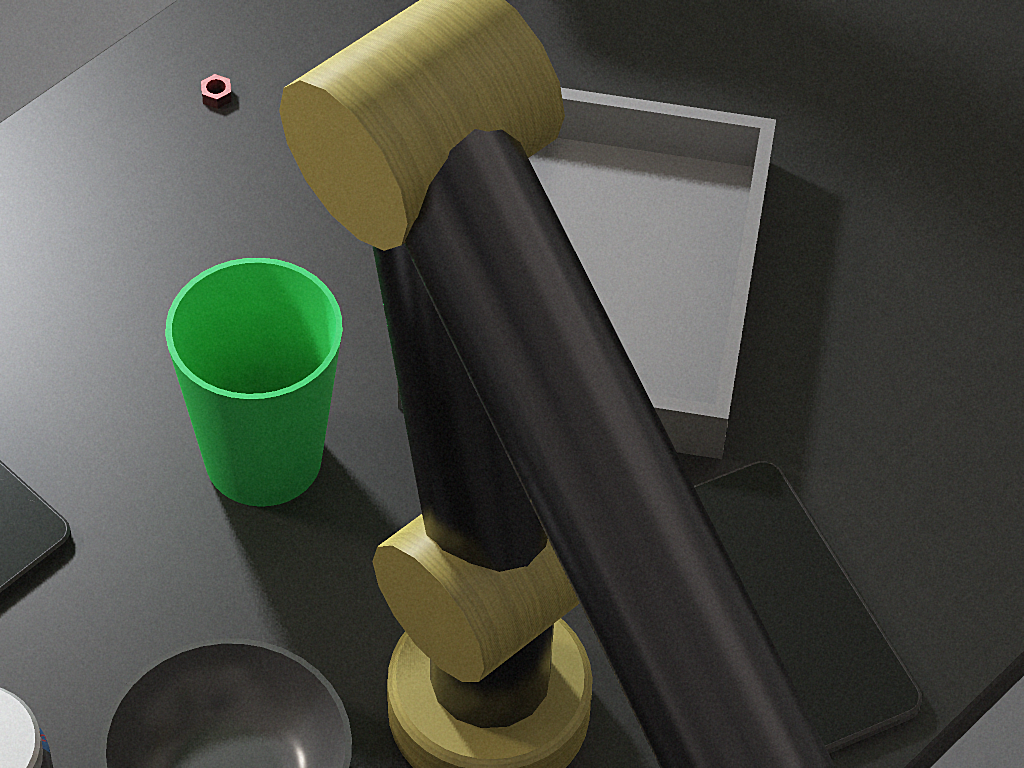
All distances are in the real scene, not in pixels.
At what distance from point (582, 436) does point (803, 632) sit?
0.414 meters

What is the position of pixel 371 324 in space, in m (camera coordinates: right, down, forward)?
(-0.074, -0.031, 1.587)

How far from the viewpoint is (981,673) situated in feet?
4.830

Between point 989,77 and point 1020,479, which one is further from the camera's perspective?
point 989,77

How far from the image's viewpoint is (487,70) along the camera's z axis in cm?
112.4

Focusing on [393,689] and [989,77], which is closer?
[393,689]

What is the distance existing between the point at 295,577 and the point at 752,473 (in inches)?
9.36

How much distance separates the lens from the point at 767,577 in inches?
58.72

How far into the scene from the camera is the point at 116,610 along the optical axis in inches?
58.26

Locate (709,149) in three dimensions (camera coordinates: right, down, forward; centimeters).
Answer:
(10.8, -12.8, 164.7)

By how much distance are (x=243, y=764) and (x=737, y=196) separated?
434 mm

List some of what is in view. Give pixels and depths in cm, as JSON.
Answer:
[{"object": "nut", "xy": [213, 85], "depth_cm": 167.6}]

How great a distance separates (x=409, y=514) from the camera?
4.978 feet

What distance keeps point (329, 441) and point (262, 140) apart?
206mm

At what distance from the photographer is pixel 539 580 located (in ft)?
4.308

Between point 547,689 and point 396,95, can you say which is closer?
point 396,95

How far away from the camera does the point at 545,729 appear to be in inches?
55.42

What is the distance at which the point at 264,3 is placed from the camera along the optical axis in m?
1.718
